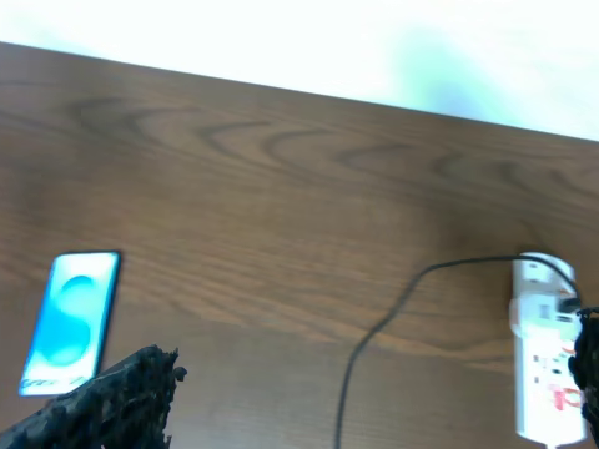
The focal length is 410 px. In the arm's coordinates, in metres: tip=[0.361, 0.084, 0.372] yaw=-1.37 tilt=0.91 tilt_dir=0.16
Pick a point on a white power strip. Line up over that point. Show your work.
White power strip: at (550, 423)
Going straight down, the gripper lands at: (338, 417)
Error right in the picture ≈ 0.218 m
Error up in the picture ≈ -0.005 m
Picture right, in the arm's axes = (cos(yaw), sin(yaw)) = (cos(-1.37), sin(-1.37)) = (0.199, -0.980)
Picture up, in the arm's axes = (-sin(yaw), cos(yaw)) = (0.980, 0.199)
Move = error right × picture right + error up × picture up = 0.218 × (0.199, -0.980) + (-0.005) × (0.980, 0.199) = (0.038, -0.215) m
Goal = tip + move = (0.361, 0.084) + (0.038, -0.215) = (0.399, -0.131) m
Length of the move = √(0.038² + (-0.215)²) = 0.218 m
Lined up before the move (within 0.02 m)? 0.218 ≥ 0.02, so no
